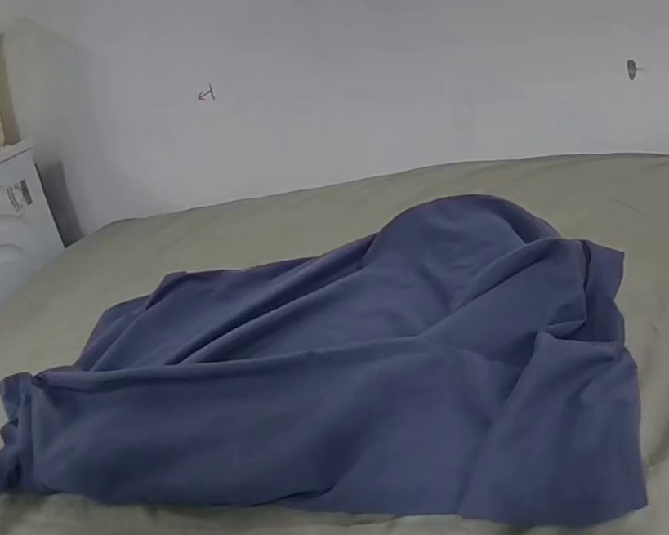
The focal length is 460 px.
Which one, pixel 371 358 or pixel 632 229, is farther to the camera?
pixel 632 229

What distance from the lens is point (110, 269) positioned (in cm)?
86.6

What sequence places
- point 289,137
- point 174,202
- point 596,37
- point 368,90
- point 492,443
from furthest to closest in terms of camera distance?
point 174,202 > point 289,137 > point 368,90 > point 596,37 > point 492,443

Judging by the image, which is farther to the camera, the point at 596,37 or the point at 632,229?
the point at 596,37

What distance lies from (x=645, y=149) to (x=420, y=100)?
0.511 m

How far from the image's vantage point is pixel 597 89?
2.740ft

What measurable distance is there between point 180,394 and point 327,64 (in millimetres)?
871

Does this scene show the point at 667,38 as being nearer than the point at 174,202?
Yes

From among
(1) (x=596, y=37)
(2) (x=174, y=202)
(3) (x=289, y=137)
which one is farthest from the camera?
(2) (x=174, y=202)

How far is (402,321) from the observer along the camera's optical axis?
14.82 inches

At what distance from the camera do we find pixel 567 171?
726 mm

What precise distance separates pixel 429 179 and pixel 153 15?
878 mm

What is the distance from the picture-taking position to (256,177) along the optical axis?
1188 millimetres

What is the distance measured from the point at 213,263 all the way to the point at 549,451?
588 millimetres

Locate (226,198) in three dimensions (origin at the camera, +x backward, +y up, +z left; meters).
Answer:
(-1.243, 0.183, 0.292)

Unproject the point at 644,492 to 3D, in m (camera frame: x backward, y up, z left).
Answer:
(-0.175, -0.113, -0.150)

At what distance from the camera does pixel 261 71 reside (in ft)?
3.511

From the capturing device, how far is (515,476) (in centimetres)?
20.5

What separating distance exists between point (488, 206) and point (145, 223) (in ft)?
3.167

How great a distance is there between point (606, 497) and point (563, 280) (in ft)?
0.490

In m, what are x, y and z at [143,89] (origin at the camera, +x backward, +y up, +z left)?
(-1.191, 0.481, 0.547)

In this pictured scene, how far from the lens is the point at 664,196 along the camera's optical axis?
1.764 ft

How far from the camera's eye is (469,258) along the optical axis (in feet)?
1.356
